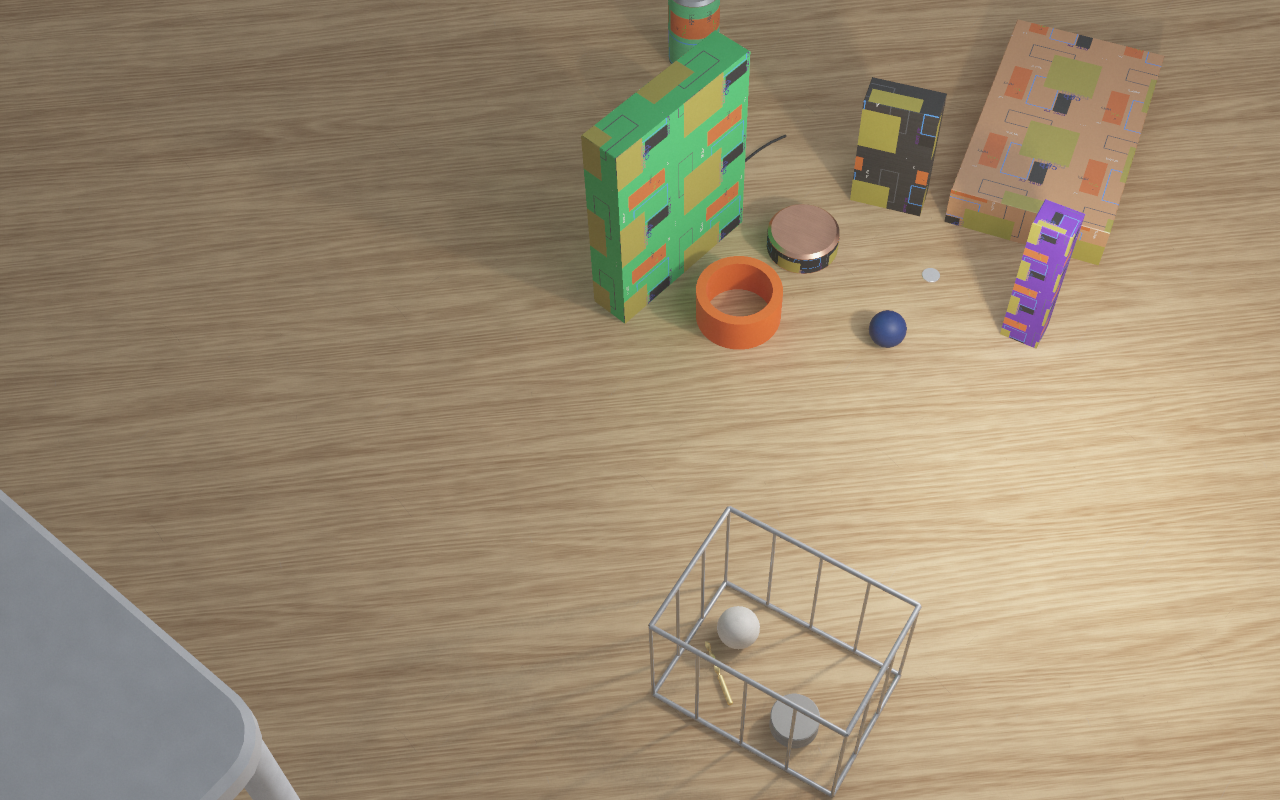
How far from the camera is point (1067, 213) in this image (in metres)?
1.58

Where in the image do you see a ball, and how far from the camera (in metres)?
(887,329), 1.703 metres

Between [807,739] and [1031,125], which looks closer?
[807,739]

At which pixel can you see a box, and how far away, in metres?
(1055, 135), 1.831 metres

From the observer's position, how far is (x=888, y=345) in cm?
171.4

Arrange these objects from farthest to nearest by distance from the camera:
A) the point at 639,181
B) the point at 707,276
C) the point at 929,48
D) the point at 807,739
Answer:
the point at 929,48 > the point at 707,276 > the point at 639,181 > the point at 807,739

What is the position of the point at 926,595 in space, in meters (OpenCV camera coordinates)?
(0.295, 0.201, 1.561)

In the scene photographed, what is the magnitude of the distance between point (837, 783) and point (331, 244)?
88.3 cm

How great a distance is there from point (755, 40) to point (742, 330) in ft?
1.67

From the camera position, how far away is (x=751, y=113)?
1945mm

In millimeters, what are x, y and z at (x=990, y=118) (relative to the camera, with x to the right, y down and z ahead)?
(427, -343, 1849)

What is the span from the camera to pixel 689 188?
66.49 inches

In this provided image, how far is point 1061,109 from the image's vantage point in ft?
6.08

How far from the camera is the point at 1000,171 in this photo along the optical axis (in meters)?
1.80

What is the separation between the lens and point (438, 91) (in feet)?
6.50

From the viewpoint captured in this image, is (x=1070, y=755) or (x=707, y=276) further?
(x=707, y=276)

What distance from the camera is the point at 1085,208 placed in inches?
69.53

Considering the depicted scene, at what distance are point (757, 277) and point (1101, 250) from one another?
0.40 meters

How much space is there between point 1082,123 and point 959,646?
0.70m
